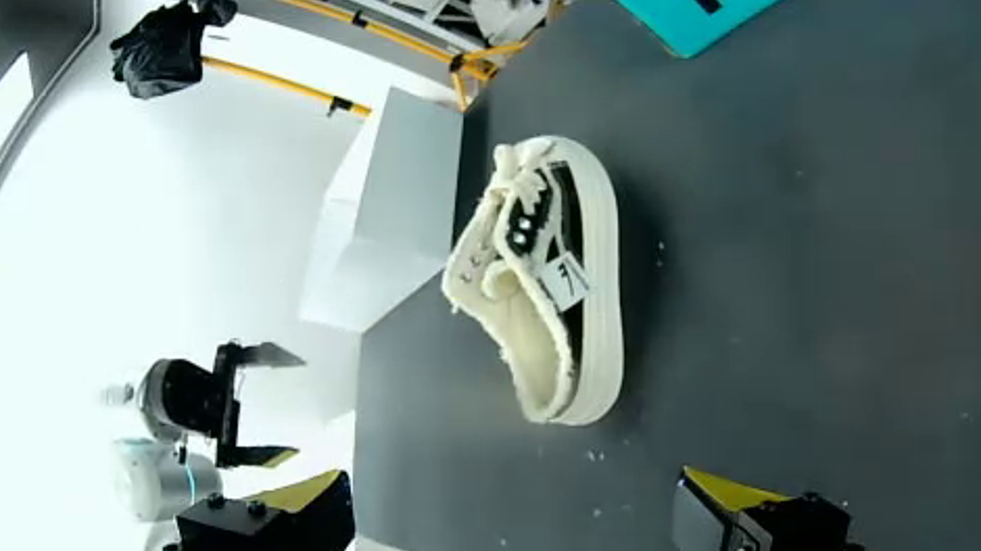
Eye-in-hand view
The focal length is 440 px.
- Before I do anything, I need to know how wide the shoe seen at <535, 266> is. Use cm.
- 13.6 cm
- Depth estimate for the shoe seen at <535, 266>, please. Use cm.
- 29.9 cm
